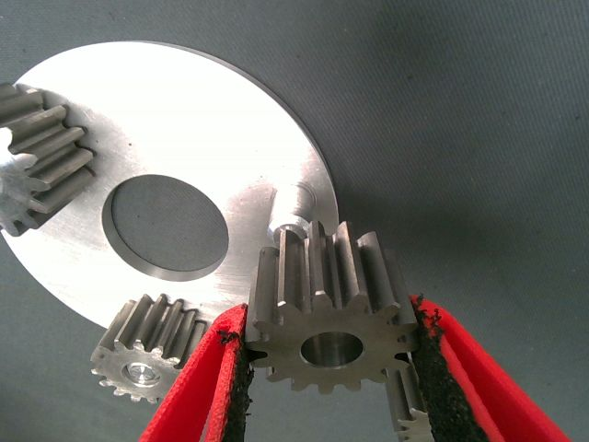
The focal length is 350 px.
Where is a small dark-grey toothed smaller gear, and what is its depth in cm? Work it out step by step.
Pixel: (144, 350)
Opposite edges: (115, 395), (175, 301)
Size in pixels = √((175 - 115)² + (395 - 301)²) = 112 px
Physical size ≈ 4.8 cm
Depth = focal length × physical size / size in pixels = 350 × 4.8 / 112 = 15.0 cm
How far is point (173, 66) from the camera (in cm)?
11.1
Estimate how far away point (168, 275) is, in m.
0.158
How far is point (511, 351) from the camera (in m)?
0.183
